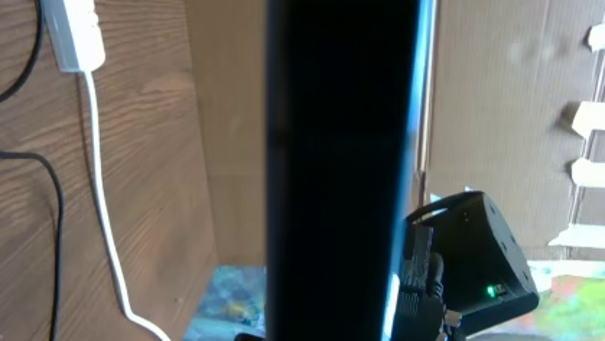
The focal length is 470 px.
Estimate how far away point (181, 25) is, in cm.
82.1
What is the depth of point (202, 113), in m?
0.928
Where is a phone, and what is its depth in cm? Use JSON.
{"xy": [350, 168], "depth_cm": 4.7}
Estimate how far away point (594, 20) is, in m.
0.787
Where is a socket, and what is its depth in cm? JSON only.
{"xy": [75, 9], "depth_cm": 45.0}
